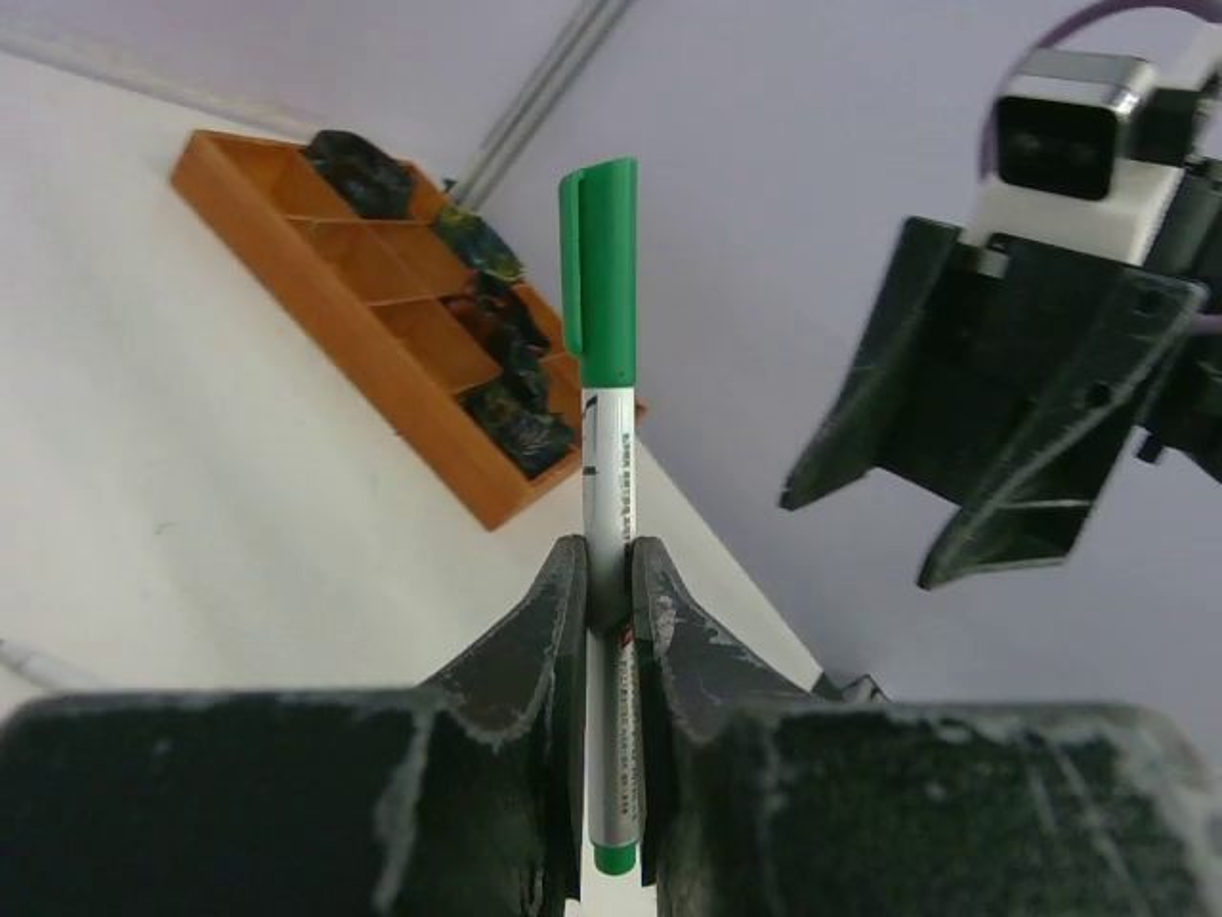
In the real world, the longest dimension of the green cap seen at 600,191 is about 4 centimetres.
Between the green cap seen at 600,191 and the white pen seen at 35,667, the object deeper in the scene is the white pen.
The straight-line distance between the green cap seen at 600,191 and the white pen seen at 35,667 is 29 centimetres.
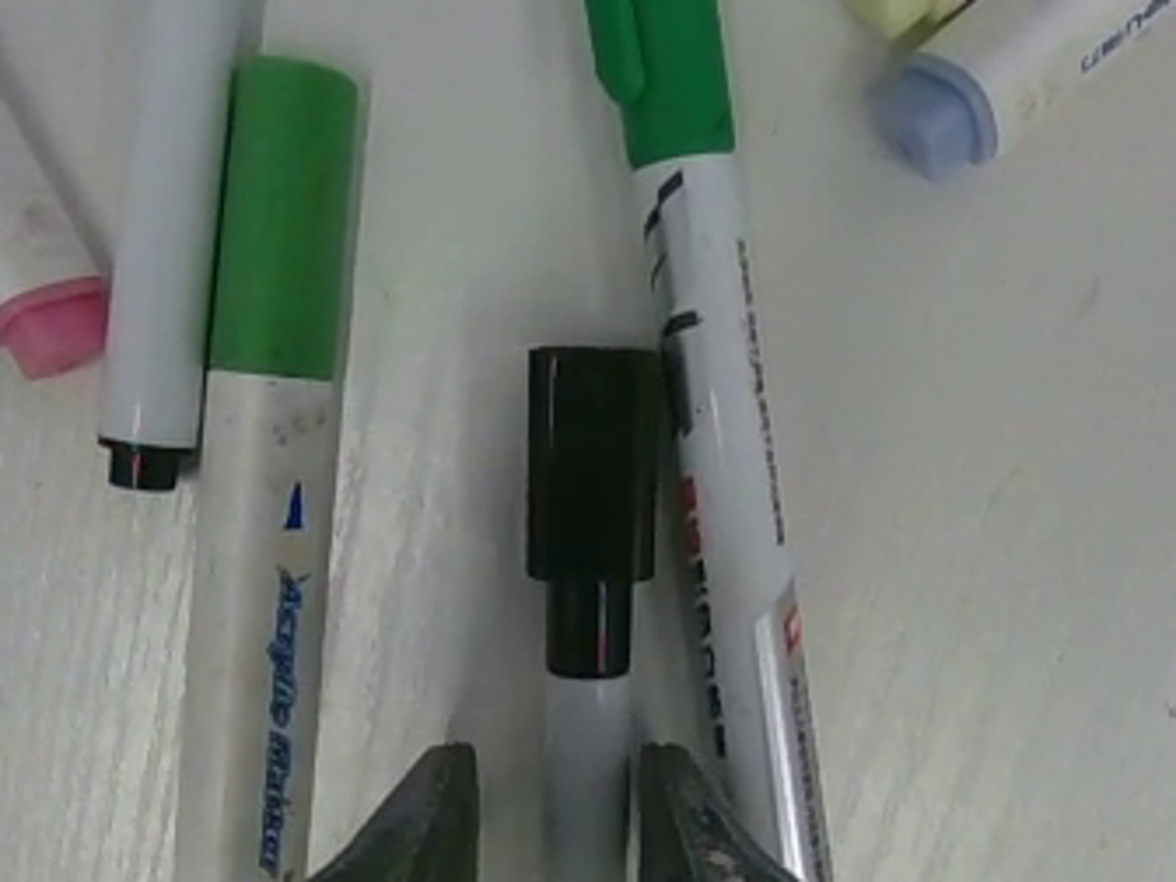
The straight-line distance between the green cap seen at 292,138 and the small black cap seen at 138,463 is 4 centimetres.
